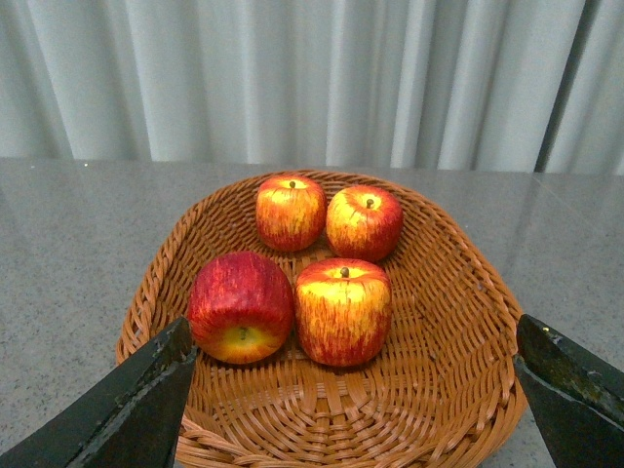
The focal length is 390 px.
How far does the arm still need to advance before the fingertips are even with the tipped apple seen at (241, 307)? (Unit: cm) 10.1 cm
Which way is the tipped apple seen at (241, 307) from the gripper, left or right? left
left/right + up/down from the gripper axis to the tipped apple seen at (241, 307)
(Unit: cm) left by 5.0 cm; down by 8.0 cm
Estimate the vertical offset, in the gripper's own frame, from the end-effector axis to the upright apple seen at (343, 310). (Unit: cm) down by 8.6 cm
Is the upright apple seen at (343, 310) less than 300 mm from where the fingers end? yep
